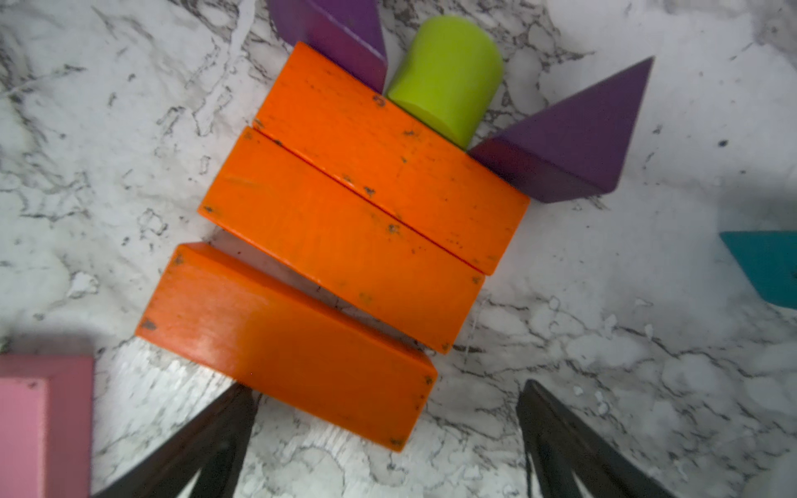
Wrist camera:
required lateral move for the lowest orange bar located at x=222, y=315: left
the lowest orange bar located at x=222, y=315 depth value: 3.2 in
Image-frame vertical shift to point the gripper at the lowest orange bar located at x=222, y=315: up
